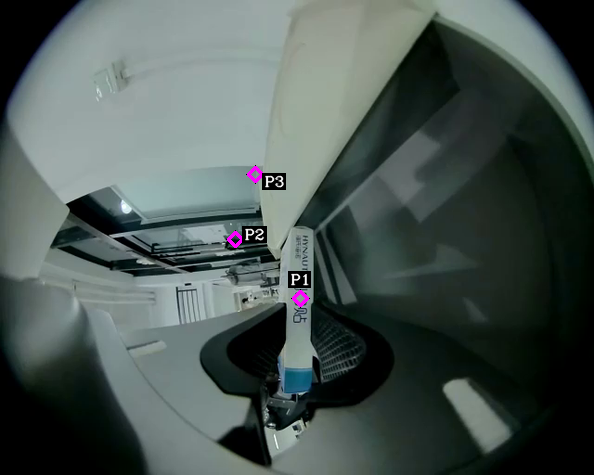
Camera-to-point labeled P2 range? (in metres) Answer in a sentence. The scene depth at the point labeled P2 is 1.95 m.
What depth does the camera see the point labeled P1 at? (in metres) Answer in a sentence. The camera is separated from the point labeled P1 by 0.10 m.
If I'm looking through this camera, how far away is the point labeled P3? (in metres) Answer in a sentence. Measured from the camera, the point labeled P3 is 1.00 m away.
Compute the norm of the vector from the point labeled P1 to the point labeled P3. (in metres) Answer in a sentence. The vector from the point labeled P1 to the point labeled P3 has a length of 1.07 m.
